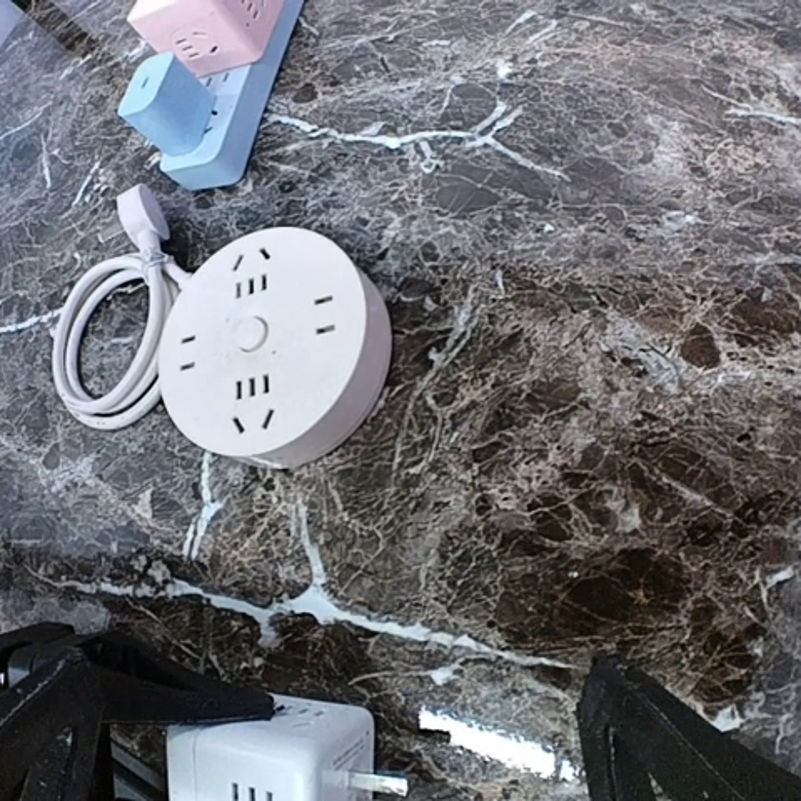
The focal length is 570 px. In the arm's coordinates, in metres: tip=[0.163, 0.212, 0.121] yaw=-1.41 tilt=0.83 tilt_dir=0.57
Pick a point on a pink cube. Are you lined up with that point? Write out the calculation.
Pink cube: at (216, 34)
Going straight down, the gripper lands at: (467, 628)
Error right in the image ~ -0.098 m
Error up in the image ~ 0.290 m
Image right, in the arm's axes = (cos(yaw), sin(yaw)) = (cos(-1.41), sin(-1.41)) = (0.160, -0.987)
Image up, in the arm's axes = (-sin(yaw), cos(yaw)) = (0.987, 0.160)
Move = error right * image right + error up * image up = -0.098 * (0.160, -0.987) + 0.290 * (0.987, 0.160) = (0.271, 0.143) m
Goal = tip + move = (0.163, 0.212) + (0.271, 0.143) = (0.434, 0.355) m
Length of the move = sqrt(0.271**2 + 0.143**2) = 0.306 m
Lined up (within 0.02 m)? 0.306 >= 0.02, so no
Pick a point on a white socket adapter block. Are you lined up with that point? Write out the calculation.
White socket adapter block: at (276, 351)
Going straight down, the gripper lands at: (467, 628)
Error right in the image ~ -0.064 m
Error up in the image ~ 0.107 m
Image right, in the arm's axes = (cos(yaw), sin(yaw)) = (cos(-1.41), sin(-1.41)) = (0.160, -0.987)
Image up, in the arm's axes = (-sin(yaw), cos(yaw)) = (0.987, 0.160)
Move = error right * image right + error up * image up = -0.064 * (0.160, -0.987) + 0.107 * (0.987, 0.160) = (0.095, 0.080) m
Goal = tip + move = (0.163, 0.212) + (0.095, 0.080) = (0.258, 0.292) m
Length of the move = sqrt(0.095**2 + 0.080**2) = 0.124 m
Lined up (within 0.02 m)? 0.124 >= 0.02, so no
